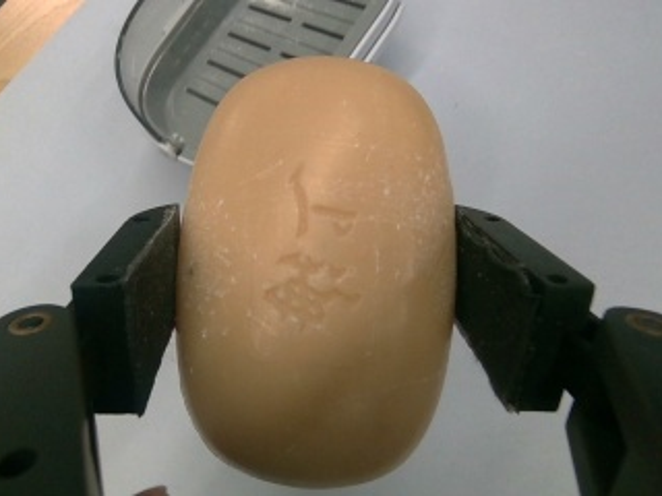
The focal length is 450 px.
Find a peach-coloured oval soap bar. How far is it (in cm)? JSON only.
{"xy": [315, 284], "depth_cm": 7.9}
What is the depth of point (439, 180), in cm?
9.2
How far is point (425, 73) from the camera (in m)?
0.223
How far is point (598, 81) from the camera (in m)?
0.213
